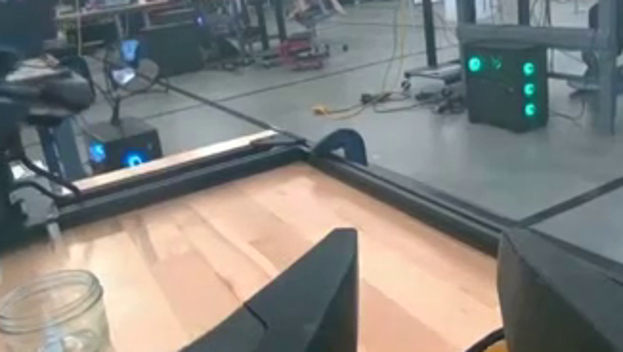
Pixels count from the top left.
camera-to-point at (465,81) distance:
369.2 centimetres
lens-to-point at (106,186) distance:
77.1 centimetres
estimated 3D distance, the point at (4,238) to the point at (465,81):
333.6 centimetres
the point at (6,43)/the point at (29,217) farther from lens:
The point at (29,217)
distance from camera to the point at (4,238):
67.5 centimetres
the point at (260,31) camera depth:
494.2 centimetres
